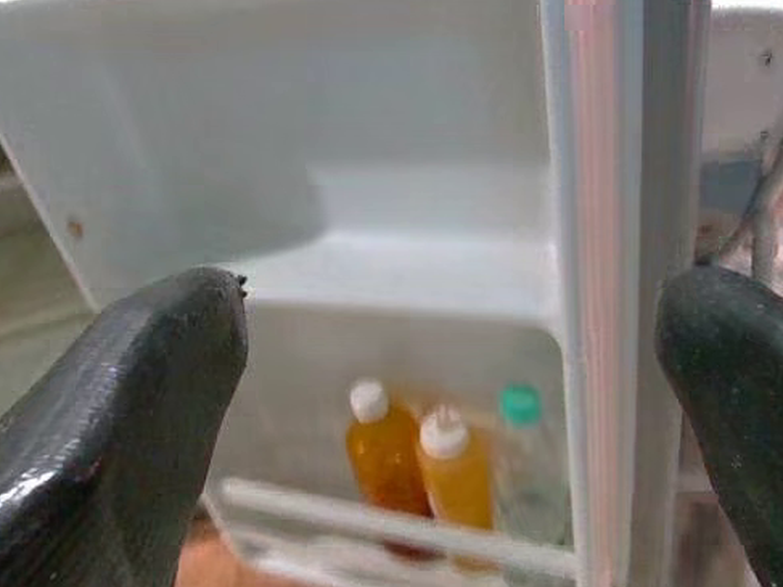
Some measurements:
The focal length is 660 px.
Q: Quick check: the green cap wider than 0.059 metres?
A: No.
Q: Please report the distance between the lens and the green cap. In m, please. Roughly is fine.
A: 0.48 metres.
